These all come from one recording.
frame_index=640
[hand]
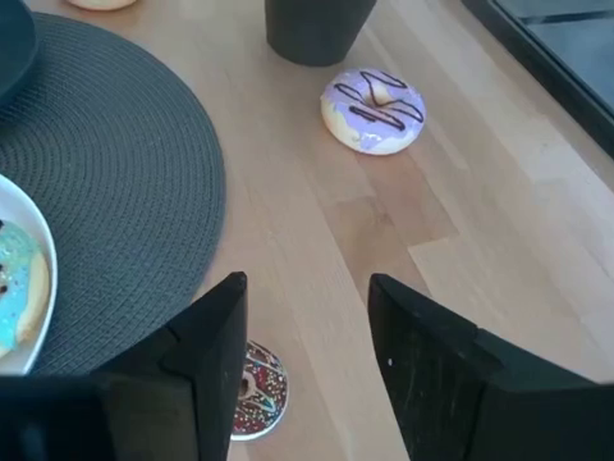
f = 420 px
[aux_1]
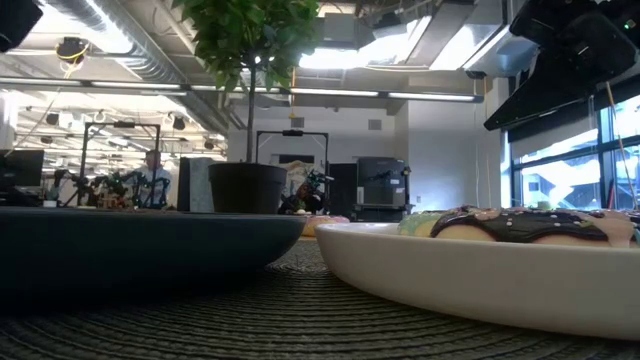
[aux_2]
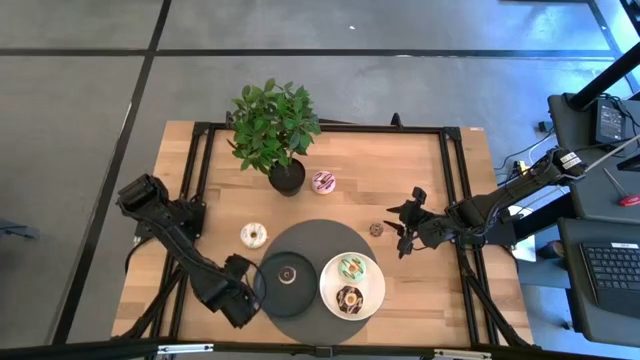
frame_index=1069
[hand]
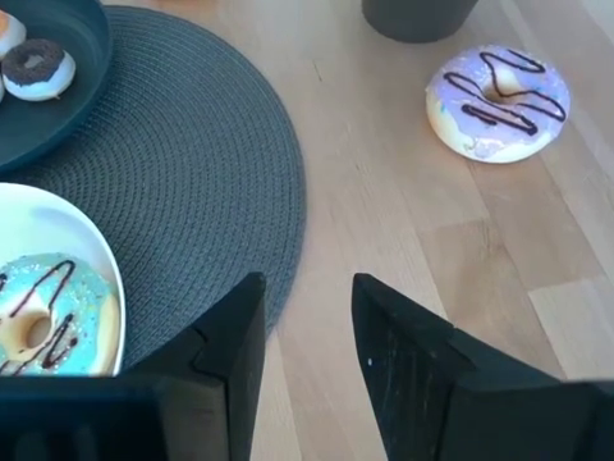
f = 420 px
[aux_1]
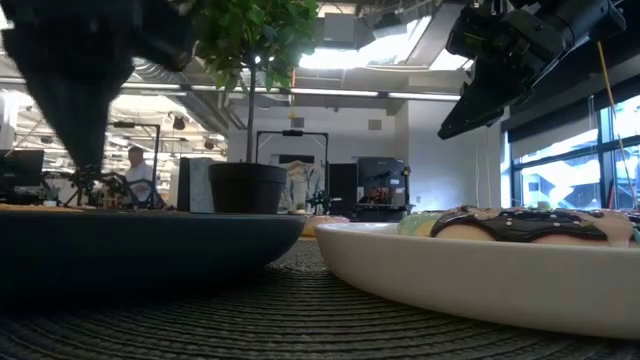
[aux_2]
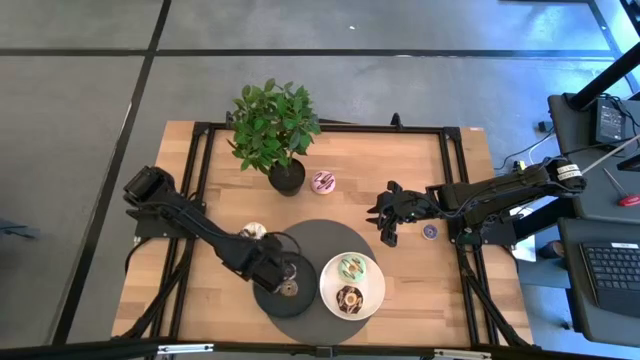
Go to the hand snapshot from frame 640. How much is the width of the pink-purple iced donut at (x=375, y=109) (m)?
Around 0.081m across.
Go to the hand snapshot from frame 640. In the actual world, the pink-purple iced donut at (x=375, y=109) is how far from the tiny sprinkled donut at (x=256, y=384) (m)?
About 0.220m apart.
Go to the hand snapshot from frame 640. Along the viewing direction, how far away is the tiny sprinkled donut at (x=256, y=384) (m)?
Approximately 0.210m.
